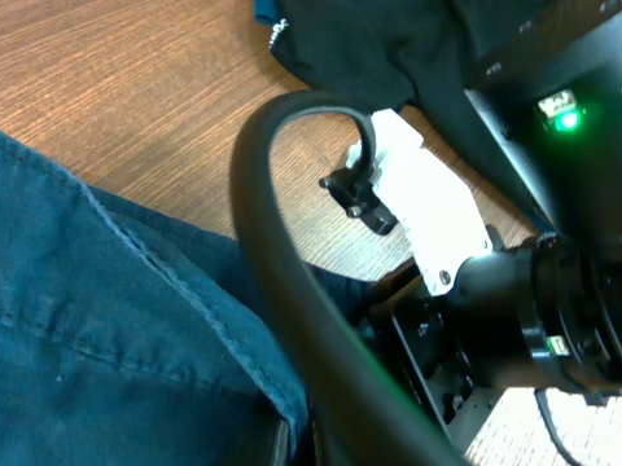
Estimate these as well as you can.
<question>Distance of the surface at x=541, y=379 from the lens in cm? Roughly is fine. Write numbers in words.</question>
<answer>fifteen centimetres</answer>
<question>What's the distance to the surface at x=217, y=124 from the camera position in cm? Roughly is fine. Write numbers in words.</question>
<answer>twenty-nine centimetres</answer>
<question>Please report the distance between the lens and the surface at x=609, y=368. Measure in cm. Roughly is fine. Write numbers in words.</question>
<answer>thirteen centimetres</answer>
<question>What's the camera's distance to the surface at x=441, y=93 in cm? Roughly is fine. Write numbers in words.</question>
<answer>thirty-four centimetres</answer>
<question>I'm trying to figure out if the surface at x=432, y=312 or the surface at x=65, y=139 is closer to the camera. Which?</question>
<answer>the surface at x=432, y=312</answer>
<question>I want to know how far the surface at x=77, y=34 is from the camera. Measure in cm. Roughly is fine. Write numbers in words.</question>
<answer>twenty-eight centimetres</answer>
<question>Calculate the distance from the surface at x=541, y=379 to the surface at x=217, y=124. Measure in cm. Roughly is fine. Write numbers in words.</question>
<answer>twenty-four centimetres</answer>
